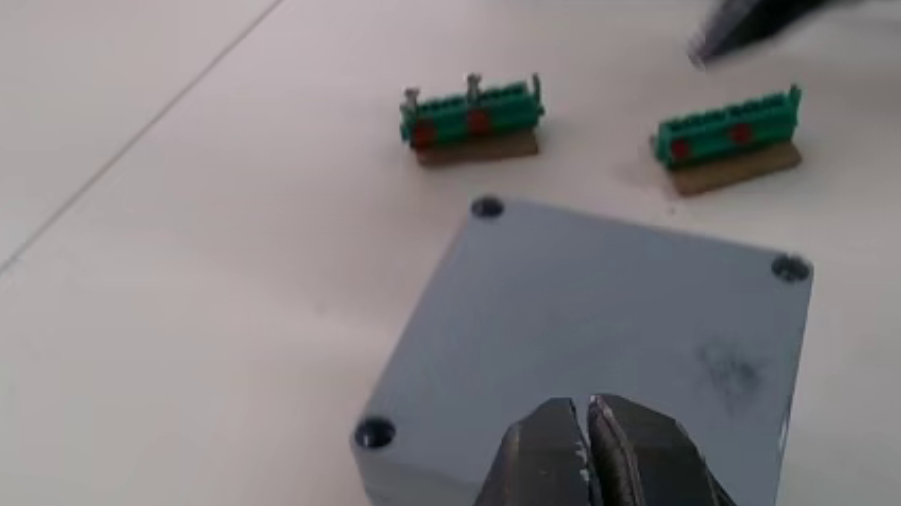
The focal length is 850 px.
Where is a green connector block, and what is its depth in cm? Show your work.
Pixel: (693, 139)
Endpoints: (655, 150), (797, 112)
Apparent span = sqrt((797 - 655)**2 + (150 - 112)**2) = 147 px
True span ~ 4.8 cm
Distance from the camera = focal length * true span / apparent span = 850 * 4.8 / 147 = 27.8 cm
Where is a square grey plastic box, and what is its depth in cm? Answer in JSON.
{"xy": [551, 302], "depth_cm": 17.1}
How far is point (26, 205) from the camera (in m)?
0.29
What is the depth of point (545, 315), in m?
0.17
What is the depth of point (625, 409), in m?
0.08
